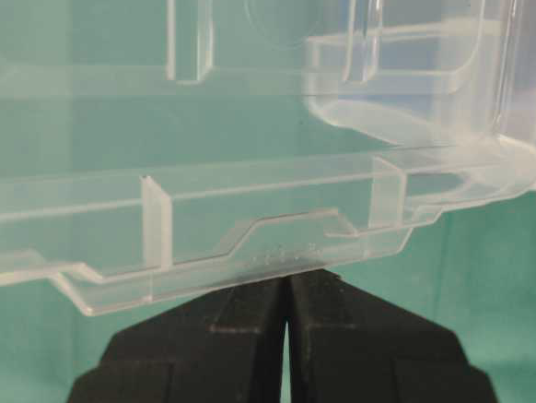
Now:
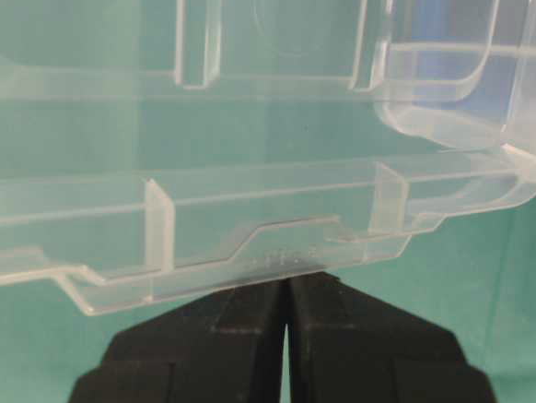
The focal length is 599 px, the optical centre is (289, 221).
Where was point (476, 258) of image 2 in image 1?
[416, 252]
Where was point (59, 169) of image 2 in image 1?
out of view
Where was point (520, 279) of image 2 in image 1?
[462, 274]
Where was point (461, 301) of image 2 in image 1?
[403, 294]
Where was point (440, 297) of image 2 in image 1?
[381, 290]
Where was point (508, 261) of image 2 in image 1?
[449, 255]
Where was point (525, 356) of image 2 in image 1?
[470, 351]
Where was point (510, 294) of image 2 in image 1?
[452, 288]
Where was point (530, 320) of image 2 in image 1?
[474, 315]
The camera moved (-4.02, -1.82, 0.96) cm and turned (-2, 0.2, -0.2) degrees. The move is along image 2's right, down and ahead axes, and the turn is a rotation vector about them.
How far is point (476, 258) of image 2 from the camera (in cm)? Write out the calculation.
Same point in image 1: (416, 252)
Lens distortion: small
Corrected for the turn = (416, 252) rotated by (2, -0.2, 0.2) degrees = (414, 231)
Shift in x = 414 - 476 = -62 px
Pixels from centre = 414 - 289 = 125 px
Depth = (focal length · move right - pixels from centre · move ahead) / shift = (599 · (-4.02) - 125 · 0.96) / (-62) = (-2407.98 - 120) / (-62) = -2527.98 / (-62) = 40.8 cm
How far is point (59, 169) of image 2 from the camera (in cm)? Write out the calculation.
Same point in image 1: out of view, so can't triangulate
Depth by eye ≈ 30.0 cm
